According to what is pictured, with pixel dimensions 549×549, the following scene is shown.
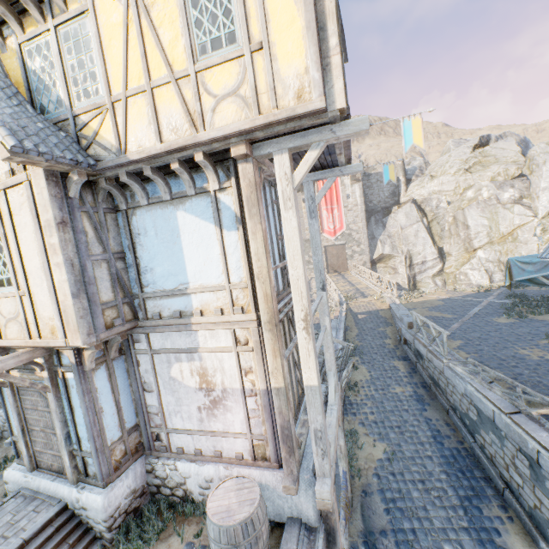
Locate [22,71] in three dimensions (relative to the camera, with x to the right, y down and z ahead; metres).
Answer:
(-4.50, -3.63, 4.91)

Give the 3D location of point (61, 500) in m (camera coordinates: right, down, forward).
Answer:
(-4.33, 4.59, 5.57)

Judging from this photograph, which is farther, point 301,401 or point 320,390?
point 301,401

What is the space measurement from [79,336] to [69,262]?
1291 mm

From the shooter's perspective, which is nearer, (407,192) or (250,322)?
(250,322)

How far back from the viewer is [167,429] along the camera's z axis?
595cm

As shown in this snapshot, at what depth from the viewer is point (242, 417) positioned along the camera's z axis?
543cm

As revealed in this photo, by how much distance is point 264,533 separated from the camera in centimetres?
452

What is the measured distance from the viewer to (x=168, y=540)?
5.22m

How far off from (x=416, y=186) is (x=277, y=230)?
3812 cm

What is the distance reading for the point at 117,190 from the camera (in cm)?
520

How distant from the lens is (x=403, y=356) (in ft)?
45.8

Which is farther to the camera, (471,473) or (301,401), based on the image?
(471,473)

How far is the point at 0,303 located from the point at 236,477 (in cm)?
572

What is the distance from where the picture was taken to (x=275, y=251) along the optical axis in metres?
6.57

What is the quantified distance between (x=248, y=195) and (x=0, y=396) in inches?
291

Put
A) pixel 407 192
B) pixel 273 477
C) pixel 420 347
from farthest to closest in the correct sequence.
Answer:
pixel 407 192, pixel 420 347, pixel 273 477

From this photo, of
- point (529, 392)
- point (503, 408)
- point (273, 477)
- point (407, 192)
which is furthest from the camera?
point (407, 192)

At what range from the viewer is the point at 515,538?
6.68 m

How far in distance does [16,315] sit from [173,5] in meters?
6.03

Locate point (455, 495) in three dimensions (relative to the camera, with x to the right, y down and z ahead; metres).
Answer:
(5.09, 6.23, 7.74)

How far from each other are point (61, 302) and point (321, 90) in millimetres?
5332

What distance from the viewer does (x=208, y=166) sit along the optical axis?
457 cm
